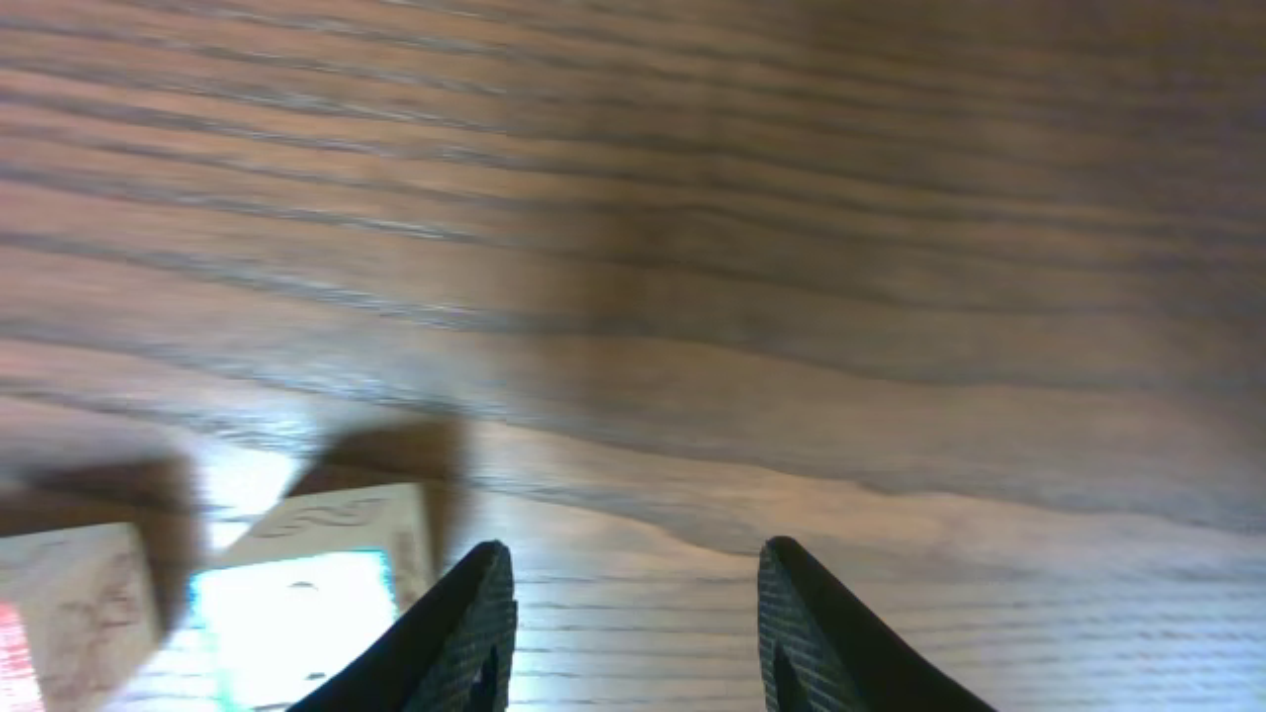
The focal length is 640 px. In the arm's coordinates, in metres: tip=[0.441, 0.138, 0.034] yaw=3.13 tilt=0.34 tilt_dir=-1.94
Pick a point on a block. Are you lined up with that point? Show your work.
Block: at (76, 592)
Spot straight below the gripper: (602, 494)
Error right in the image: about -0.093 m
Error up in the image: about -0.009 m
Image right, in the arm's axes = (cos(yaw), sin(yaw)) = (cos(3.13), sin(3.13)) = (-1.000, 0.012)
Image up, in the arm's axes = (-sin(yaw), cos(yaw)) = (-0.012, -1.000)
Move = error right * image right + error up * image up = -0.093 * (-1.000, 0.012) + (-0.009) * (-0.012, -1.000) = (0.093, 0.008) m
Target = tip + move = (0.441, 0.138) + (0.093, 0.008) = (0.534, 0.146) m
Distance to move = sqrt(0.093^2 + 0.008^2) = 0.093 m
Lined up (within 0.02 m)? 0.093 >= 0.02, so no
